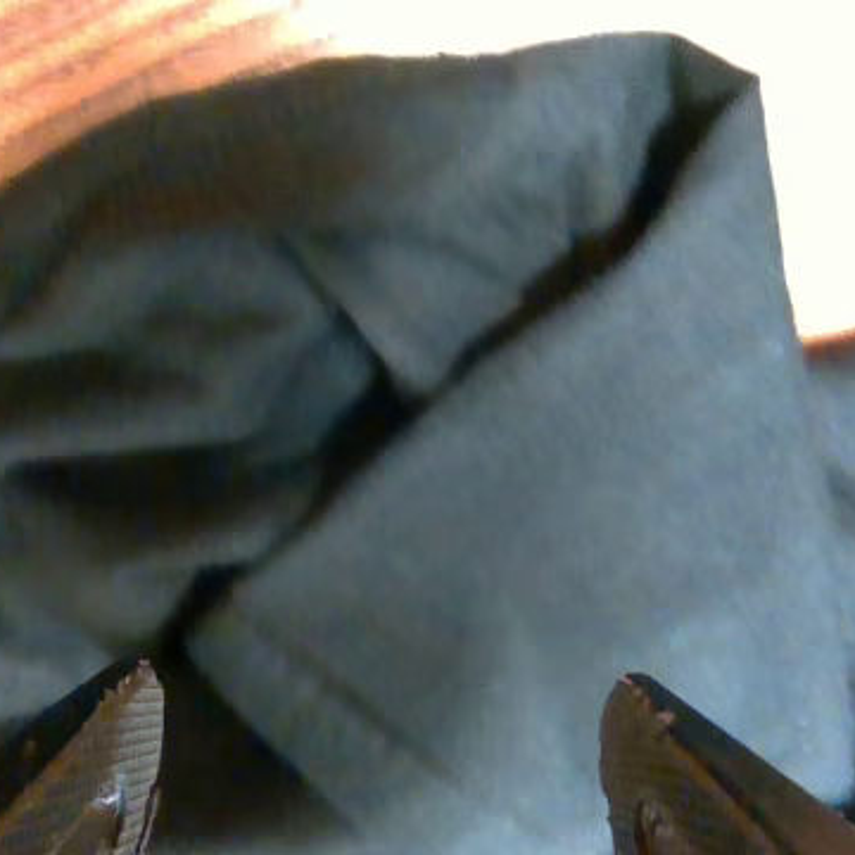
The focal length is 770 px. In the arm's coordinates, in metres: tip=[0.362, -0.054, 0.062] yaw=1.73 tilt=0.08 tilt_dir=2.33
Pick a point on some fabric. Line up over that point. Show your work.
Fabric: pixel (328, 412)
Where the gripper would land: (360, 461)
Gap right in the image ≈ -0.006 m
Gap up in the image ≈ 0.009 m
Image right, in the arm's axes = (cos(yaw), sin(yaw)) = (cos(1.73), sin(1.73)) = (-0.159, 0.987)
Image up, in the arm's axes = (-sin(yaw), cos(yaw)) = (-0.987, -0.159)
Move = gap right · image right + gap up · image up = -0.006 · (-0.159, 0.987) + 0.009 · (-0.987, -0.159) = (-0.008, -0.007) m
Target = tip + move = (0.362, -0.054) + (-0.008, -0.007) = (0.354, -0.061) m
Distance to move = √((-0.008)² + (-0.007)²) = 0.011 m
Lined up before moving (within 0.02 m)? 0.011 < 0.02, so yes
